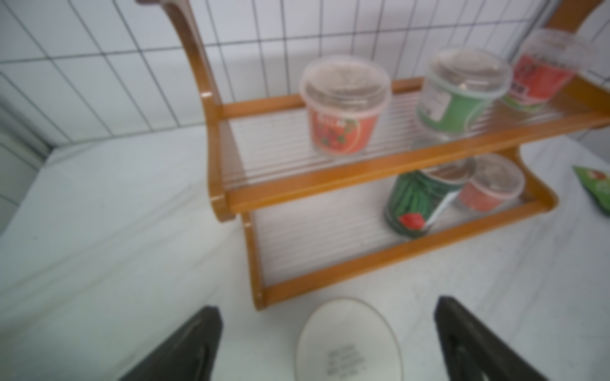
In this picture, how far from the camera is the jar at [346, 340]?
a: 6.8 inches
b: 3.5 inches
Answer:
a
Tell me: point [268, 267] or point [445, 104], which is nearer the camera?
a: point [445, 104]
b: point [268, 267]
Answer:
a
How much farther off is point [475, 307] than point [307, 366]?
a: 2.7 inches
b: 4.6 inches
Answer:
b
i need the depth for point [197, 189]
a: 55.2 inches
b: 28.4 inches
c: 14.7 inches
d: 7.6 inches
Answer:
c
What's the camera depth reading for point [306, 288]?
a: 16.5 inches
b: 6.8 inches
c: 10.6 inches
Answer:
c
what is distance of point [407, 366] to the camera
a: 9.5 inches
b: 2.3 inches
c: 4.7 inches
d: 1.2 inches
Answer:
a
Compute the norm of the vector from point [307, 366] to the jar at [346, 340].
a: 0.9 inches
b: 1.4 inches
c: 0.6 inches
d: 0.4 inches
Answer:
b
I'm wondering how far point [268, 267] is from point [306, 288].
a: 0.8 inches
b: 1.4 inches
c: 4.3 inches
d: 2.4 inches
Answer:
d
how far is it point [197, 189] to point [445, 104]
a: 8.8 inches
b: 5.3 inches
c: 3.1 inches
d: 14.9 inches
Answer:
d
